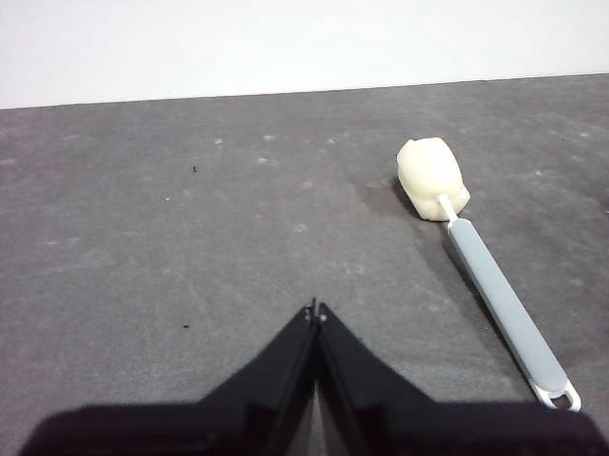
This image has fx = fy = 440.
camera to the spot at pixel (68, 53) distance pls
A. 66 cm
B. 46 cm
A
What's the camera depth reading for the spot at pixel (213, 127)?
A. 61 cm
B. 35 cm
A
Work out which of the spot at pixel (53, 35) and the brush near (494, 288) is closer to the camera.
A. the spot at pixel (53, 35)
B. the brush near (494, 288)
B
